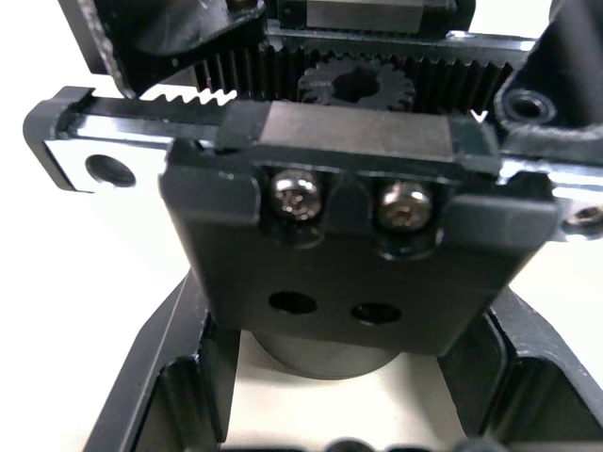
Depth estimate for the point at <58, 394>, please. In mm, please. A rough figure will do. -> 84 millimetres
Let me check the distance from the point at <334, 382> to the point at <47, 432>. In mm, please. A rough figure will do. -> 64 millimetres
What's the as-the-crow-flies distance from the point at <103, 361> to the point at <503, 340> in mm? A rough figure will do. -> 87 millimetres
Tell me the distance from the camera to the point at <103, 361>. In mm, please. A rough figure will do. -> 88 millimetres
Is the camera more than 40 millimetres away from the point at <277, 342>? -> yes
